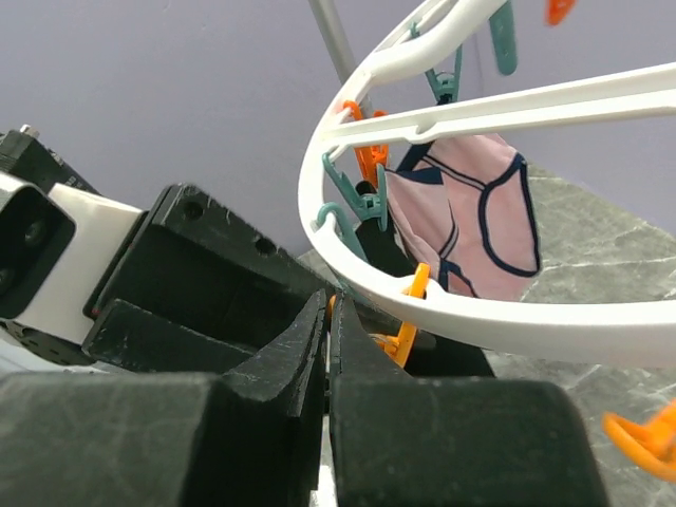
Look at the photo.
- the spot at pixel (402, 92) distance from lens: 75.7 cm
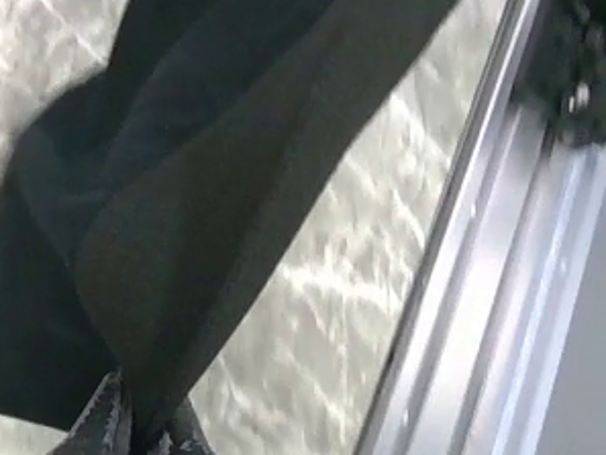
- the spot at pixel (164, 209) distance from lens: 13.4 cm
